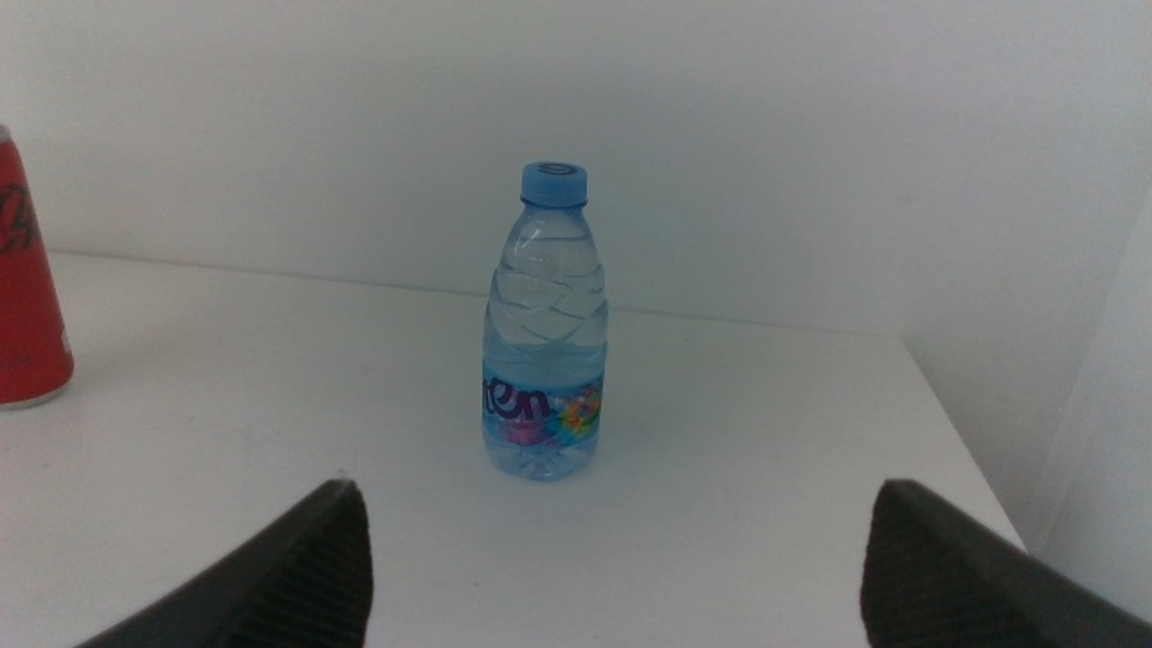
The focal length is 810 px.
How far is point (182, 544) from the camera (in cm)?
37.6
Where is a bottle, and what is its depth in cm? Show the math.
Pixel: (546, 315)
Edge pixels: (538, 479), (552, 163)
Size in the image = √((552 − 538)² + (479 − 163)²) = 316 px
Actual size ≈ 16.6 cm
Distance = focal length × actual size ÷ size in the image = 810 × 16.6 ÷ 316 = 42.6 cm
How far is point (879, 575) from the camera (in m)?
0.113
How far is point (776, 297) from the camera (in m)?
0.658
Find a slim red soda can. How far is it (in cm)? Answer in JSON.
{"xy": [33, 339], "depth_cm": 45.9}
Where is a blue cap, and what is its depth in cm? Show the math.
Pixel: (553, 186)
Edge pixels: (522, 185), (585, 185)
Size in the image = 585 − 522 = 63 px
Actual size ≈ 3.0 cm
Distance = focal length × actual size ÷ size in the image = 810 × 3.0 ÷ 63 = 38.6 cm
